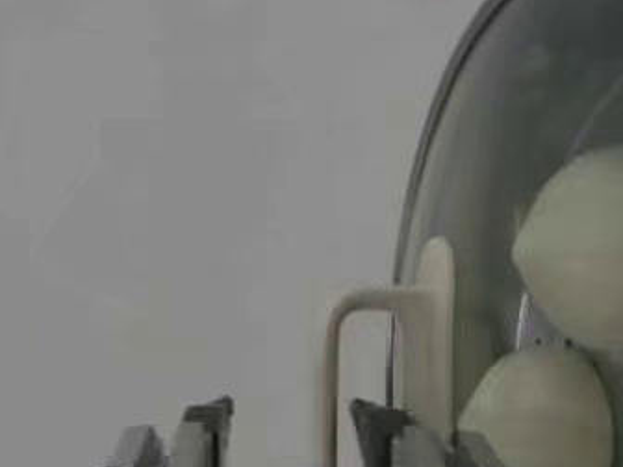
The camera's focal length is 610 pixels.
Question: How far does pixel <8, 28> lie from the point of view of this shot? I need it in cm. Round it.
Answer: ~53 cm

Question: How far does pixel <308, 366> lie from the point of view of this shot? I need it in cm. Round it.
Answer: ~52 cm

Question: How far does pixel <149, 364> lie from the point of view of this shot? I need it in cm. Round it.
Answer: ~51 cm

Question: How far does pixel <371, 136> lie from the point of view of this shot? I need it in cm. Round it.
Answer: ~55 cm

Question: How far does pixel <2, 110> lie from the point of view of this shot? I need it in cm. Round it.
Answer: ~52 cm

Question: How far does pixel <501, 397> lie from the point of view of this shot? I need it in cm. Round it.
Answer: ~25 cm

